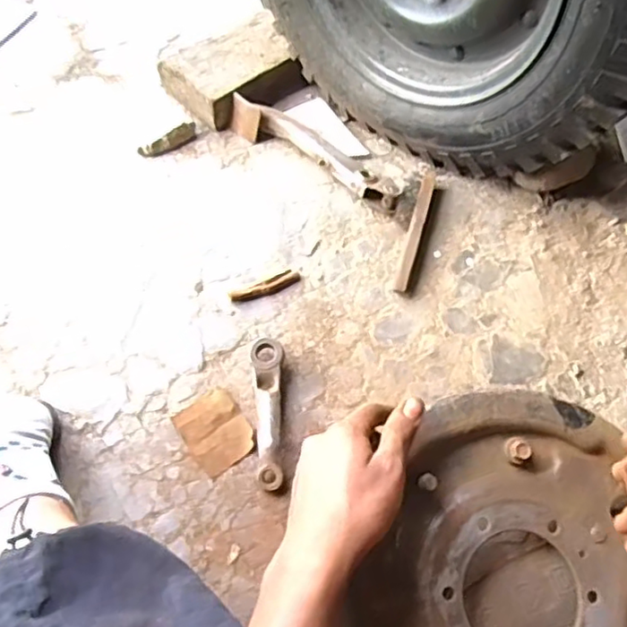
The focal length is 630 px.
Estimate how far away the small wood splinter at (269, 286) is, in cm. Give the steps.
Endpoints: (231, 301), (300, 274)
True span ≈ 10.8 cm
Span in pixels = √((300 − 231)² + (301 − 274)²) = 74 px
Distance = focal length × true span / span in pixels = 630 × 10.8 / 74 = 91.9 cm
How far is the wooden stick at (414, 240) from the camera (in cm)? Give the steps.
Endpoints: (431, 171), (398, 294)
True span ≈ 19.4 cm
Span in pixels = √((431 − 398)² + (294 − 171)²) = 127 px
Distance = focal length × true span / span in pixels = 630 × 19.4 / 127 = 96.2 cm
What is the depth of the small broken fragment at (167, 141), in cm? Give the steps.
Endpoints: (140, 155), (195, 124)
True span ≈ 10.8 cm
Span in pixels = √((195 − 140)² + (155 − 124)²) = 63 px
Distance = focal length × true span / span in pixels = 630 × 10.8 / 63 = 108.0 cm
